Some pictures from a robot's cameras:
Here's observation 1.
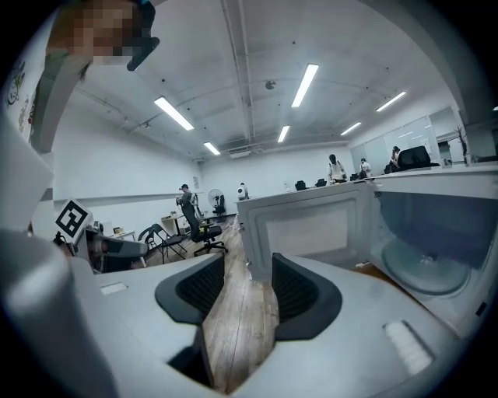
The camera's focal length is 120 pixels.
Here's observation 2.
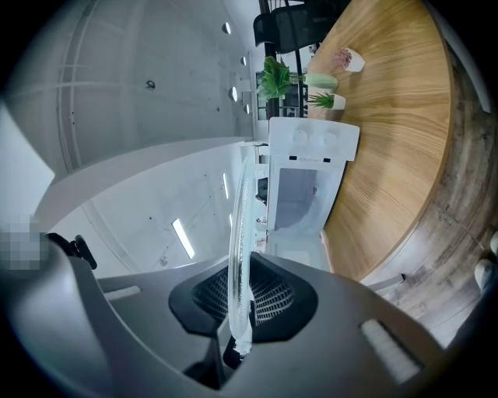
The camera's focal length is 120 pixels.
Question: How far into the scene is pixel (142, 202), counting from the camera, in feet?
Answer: 6.6

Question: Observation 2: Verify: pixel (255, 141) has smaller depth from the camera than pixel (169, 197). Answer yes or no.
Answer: No

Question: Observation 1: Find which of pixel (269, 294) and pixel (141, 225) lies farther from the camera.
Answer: pixel (141, 225)

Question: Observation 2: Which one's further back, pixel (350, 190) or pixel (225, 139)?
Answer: pixel (225, 139)

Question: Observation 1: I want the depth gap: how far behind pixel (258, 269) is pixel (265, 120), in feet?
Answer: 11.0

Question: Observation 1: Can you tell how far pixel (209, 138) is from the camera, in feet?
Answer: 13.2

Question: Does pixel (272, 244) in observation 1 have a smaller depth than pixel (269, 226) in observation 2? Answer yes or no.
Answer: Yes

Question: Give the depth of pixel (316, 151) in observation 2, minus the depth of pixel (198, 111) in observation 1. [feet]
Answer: -7.5

